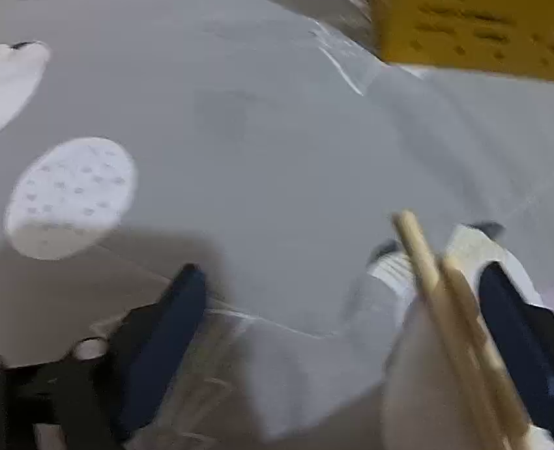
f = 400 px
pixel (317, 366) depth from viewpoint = 12 cm
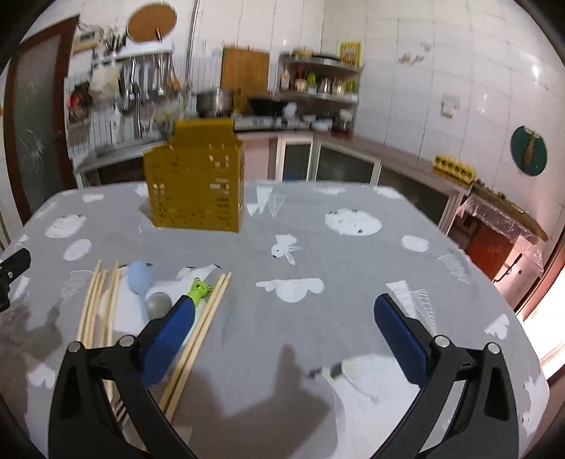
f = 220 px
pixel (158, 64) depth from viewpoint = 96 cm
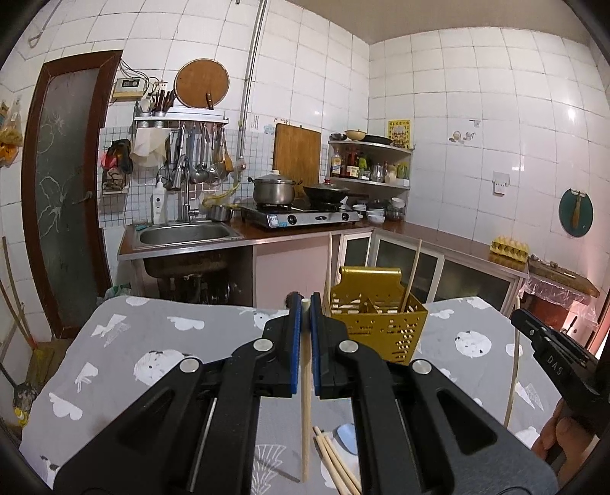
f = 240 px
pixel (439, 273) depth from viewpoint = 126 cm
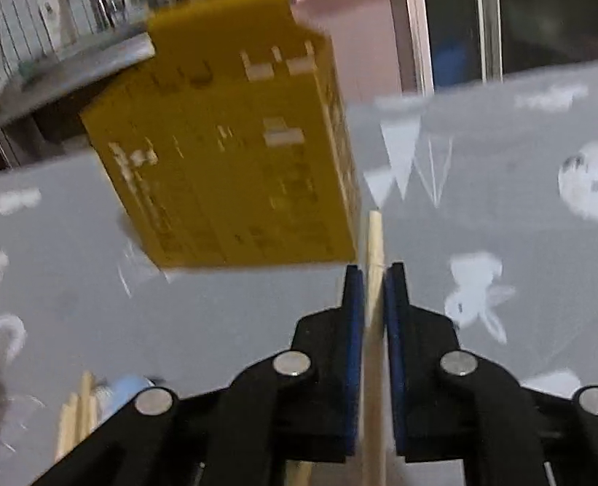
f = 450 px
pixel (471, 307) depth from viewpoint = 24 cm
